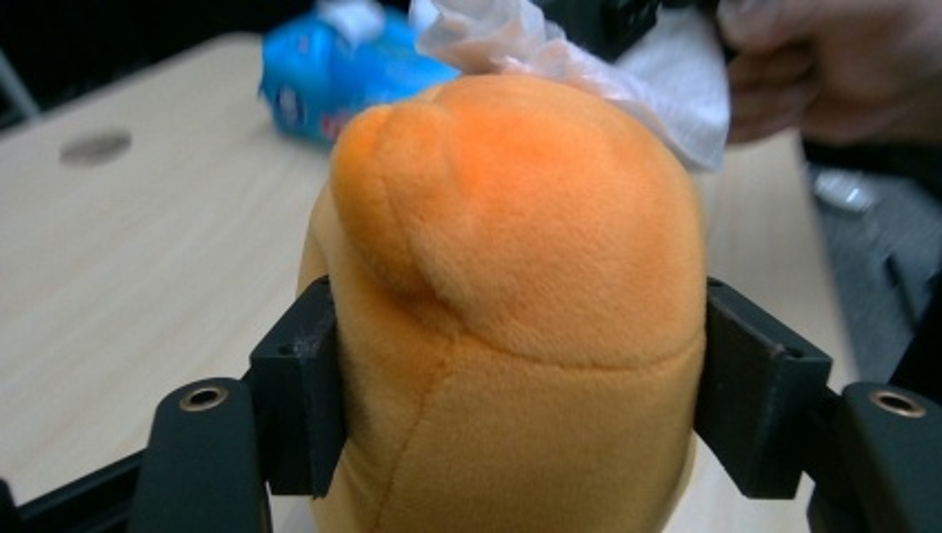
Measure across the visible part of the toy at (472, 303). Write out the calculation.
Physical size ≈ 5.9 cm
Edges: (334, 303), (703, 303)
Size in pixels = 703 - 334 = 369 px
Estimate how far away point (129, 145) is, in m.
0.380
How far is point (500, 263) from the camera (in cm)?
6.4
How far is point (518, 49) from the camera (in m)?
0.113
